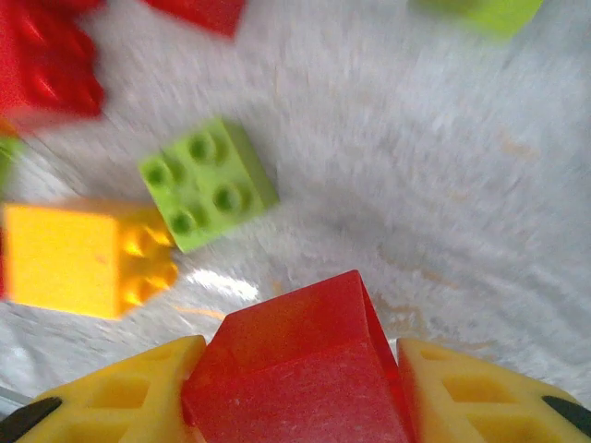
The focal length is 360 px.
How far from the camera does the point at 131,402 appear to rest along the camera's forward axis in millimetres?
72

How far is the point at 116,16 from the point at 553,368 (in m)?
0.190

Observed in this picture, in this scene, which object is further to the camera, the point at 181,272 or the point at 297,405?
the point at 181,272

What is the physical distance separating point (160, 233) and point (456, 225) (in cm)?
9.6

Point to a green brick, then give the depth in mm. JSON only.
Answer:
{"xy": [208, 182], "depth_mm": 107}

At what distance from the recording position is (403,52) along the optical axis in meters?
0.110

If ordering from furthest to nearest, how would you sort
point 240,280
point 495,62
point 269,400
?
point 240,280 → point 495,62 → point 269,400

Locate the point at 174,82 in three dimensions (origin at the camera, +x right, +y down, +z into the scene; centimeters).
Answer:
(-4.3, -4.9, 12.5)

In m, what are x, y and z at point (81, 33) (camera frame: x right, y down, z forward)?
(-0.074, -0.065, 0.123)

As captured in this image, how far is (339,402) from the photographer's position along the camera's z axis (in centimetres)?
7.0

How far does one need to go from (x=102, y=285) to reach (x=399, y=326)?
0.314 feet

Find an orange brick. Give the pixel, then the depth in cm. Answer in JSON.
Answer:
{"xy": [83, 258], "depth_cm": 10.6}

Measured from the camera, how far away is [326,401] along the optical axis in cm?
7.0

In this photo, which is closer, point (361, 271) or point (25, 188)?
point (361, 271)

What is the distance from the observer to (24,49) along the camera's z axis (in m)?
0.103

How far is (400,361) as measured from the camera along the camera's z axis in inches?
3.32

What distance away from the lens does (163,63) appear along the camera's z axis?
0.410ft

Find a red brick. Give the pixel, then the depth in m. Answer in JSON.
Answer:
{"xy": [300, 378], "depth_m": 0.068}

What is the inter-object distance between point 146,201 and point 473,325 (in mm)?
123

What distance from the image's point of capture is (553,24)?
102 mm
